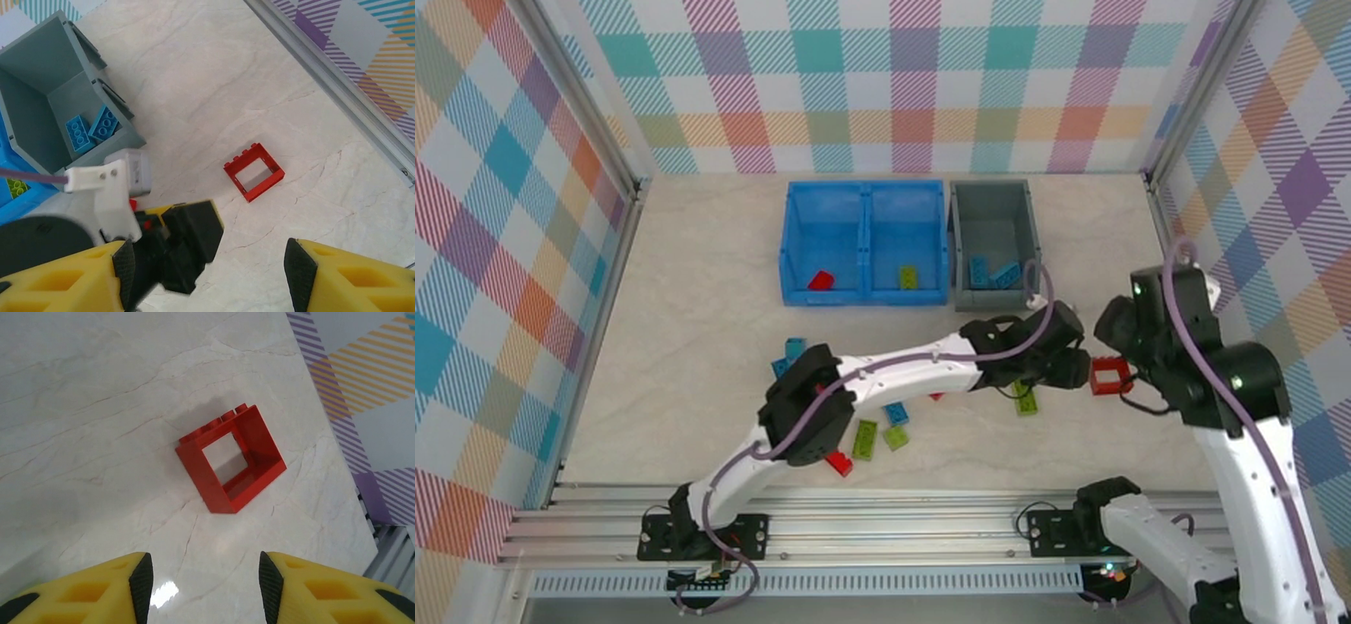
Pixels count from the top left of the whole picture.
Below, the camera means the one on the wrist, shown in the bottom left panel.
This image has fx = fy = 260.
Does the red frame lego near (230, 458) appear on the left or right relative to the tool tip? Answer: The red frame lego near (230, 458)? right.
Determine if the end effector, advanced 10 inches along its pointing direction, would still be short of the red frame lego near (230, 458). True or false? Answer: False.
